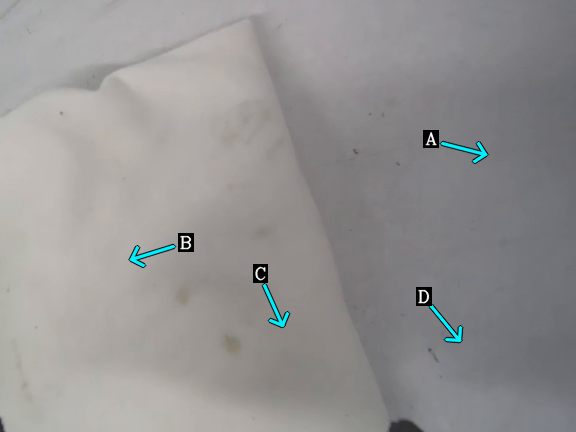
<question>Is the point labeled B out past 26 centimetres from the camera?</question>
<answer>nope</answer>
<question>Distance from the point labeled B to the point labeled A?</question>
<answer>15.5 centimetres</answer>
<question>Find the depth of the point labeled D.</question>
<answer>17.4 centimetres</answer>
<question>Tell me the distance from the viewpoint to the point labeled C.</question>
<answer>17.9 centimetres</answer>
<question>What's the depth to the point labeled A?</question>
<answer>18.5 centimetres</answer>
